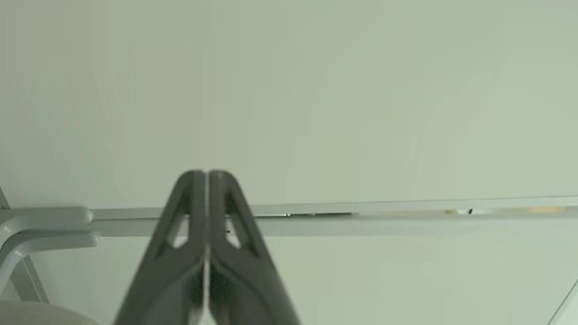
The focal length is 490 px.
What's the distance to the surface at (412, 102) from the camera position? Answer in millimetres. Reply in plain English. Looking through the camera, the surface at (412, 102) is about 784 millimetres away.
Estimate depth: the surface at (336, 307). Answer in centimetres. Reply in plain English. The depth of the surface at (336, 307) is 110.4 centimetres.
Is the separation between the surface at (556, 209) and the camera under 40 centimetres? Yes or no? No
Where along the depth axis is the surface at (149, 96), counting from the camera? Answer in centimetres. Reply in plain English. The surface at (149, 96) sits 72.2 centimetres from the camera.
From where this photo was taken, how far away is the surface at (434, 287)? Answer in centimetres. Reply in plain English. The distance from the camera to the surface at (434, 287) is 108.2 centimetres.
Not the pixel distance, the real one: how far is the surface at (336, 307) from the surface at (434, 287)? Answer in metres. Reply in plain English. Going straight from the surface at (336, 307) to the surface at (434, 287) covers 0.206 metres.
